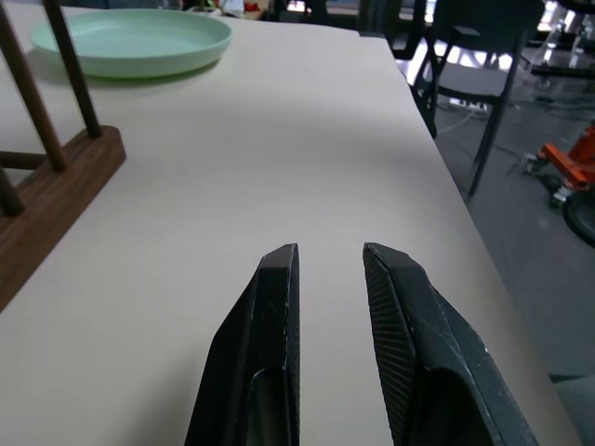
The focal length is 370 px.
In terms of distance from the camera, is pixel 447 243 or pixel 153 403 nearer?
pixel 153 403

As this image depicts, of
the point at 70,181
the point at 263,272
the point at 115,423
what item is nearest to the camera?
the point at 263,272

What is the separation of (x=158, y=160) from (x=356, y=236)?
141 mm

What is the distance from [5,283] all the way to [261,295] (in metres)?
0.136

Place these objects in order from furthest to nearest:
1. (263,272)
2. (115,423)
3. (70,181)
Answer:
(70,181), (115,423), (263,272)

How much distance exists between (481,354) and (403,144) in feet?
0.791

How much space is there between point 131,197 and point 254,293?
0.541ft

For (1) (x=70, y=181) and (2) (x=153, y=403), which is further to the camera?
(1) (x=70, y=181)

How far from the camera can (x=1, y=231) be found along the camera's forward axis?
0.500ft

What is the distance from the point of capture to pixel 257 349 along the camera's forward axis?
2.47 inches

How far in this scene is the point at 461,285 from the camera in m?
0.178

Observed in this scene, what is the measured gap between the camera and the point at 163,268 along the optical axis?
17.2cm

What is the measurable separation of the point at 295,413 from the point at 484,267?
0.521ft

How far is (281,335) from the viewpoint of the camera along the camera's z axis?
64 millimetres

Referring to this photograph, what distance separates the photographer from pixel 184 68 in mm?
353

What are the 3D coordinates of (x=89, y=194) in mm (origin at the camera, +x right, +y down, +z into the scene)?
(-115, -17, 201)

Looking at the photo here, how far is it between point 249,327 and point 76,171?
0.567 feet

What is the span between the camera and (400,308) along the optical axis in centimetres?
6.8

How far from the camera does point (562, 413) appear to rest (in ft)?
0.428

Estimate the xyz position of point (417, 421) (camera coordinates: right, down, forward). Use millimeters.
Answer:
(21, 35, 64)

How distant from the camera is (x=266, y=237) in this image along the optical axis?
19.1 cm

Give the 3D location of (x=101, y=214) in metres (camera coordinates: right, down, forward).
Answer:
(-0.107, -0.006, 0.199)
